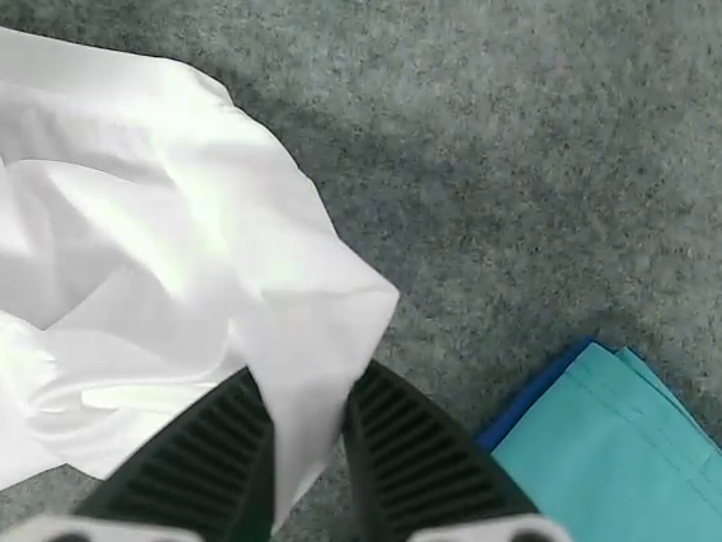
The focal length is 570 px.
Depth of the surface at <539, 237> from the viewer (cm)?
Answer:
26.4 centimeters
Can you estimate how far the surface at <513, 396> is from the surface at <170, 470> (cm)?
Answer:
21.3 centimeters
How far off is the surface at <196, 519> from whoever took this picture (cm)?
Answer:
8.2 centimeters
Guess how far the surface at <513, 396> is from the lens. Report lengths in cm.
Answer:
27.4 centimeters
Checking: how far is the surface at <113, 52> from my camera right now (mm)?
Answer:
201 millimeters
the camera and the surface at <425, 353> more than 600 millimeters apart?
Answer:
no
